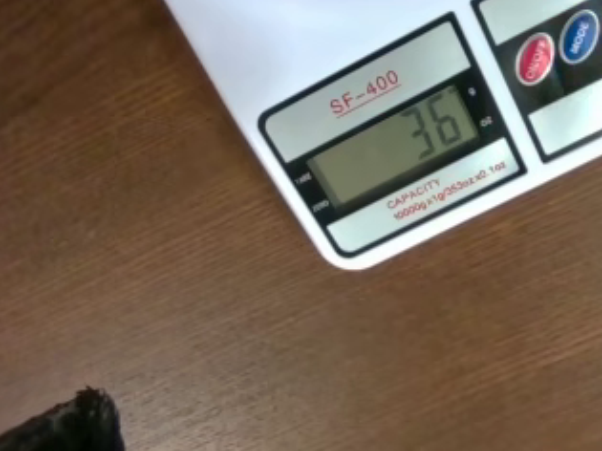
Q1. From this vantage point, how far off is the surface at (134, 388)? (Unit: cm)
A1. approx. 26.1 centimetres

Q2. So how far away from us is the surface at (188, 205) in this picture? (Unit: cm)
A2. approx. 23.3 centimetres

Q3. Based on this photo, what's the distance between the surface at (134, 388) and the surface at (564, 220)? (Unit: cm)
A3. approx. 17.8 centimetres

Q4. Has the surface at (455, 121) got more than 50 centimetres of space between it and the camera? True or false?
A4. false

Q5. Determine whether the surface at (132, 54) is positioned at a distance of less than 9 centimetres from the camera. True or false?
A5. false

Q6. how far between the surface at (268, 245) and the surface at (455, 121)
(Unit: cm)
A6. approx. 8.4 centimetres

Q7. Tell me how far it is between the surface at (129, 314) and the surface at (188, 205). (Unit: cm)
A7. approx. 5.1 centimetres

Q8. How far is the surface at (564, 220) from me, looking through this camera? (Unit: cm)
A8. approx. 20.7 centimetres

